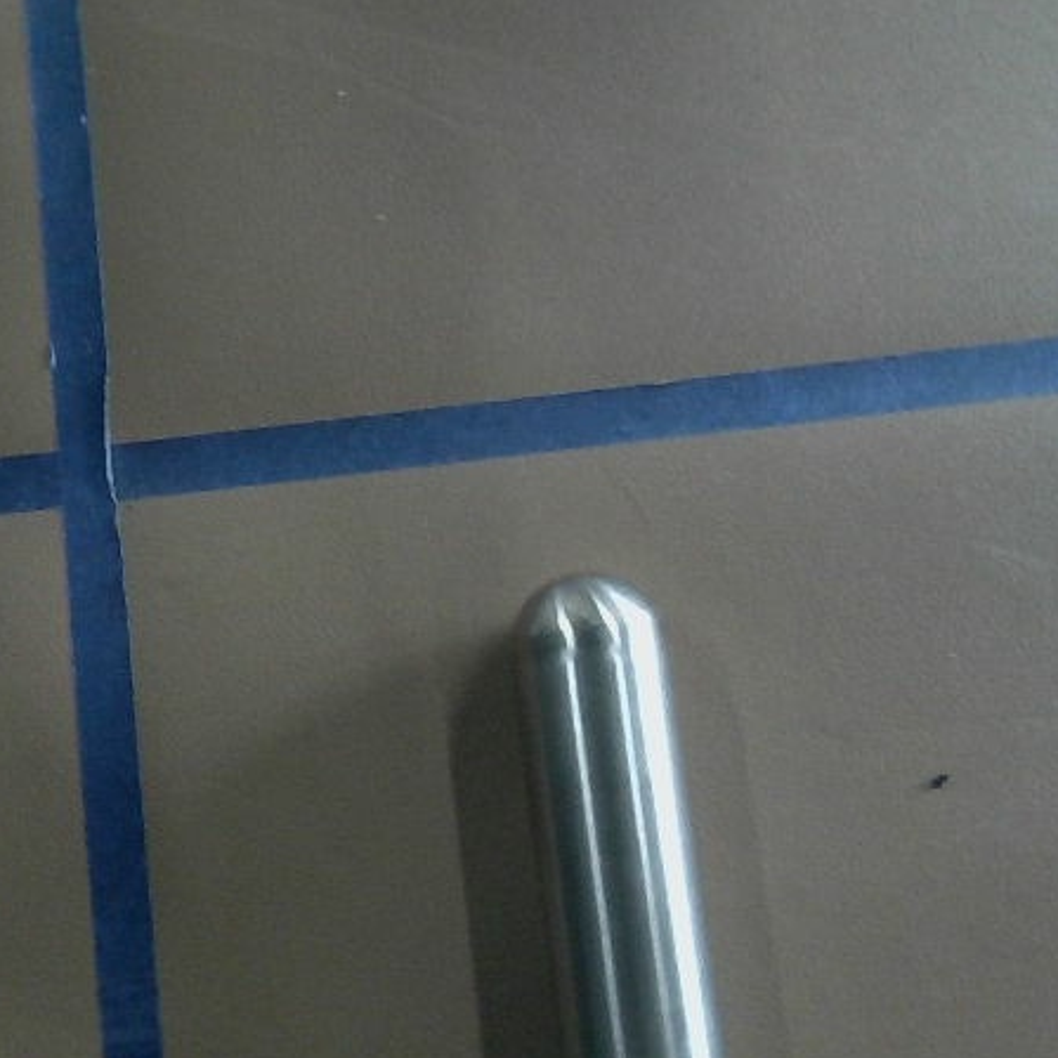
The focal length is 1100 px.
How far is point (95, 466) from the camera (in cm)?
18.9
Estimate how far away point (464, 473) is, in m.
0.19
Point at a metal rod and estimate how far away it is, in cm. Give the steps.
Pixel: (636, 995)
Edges: (543, 848), (686, 828)
Apparent span = √((686 - 543)² + (848 - 828)²) = 144 px
Actual span ≈ 2.2 cm
Distance from the camera = focal length × actual span / apparent span = 1100 × 2.2 / 144 = 16.8 cm
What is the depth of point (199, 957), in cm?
18.1
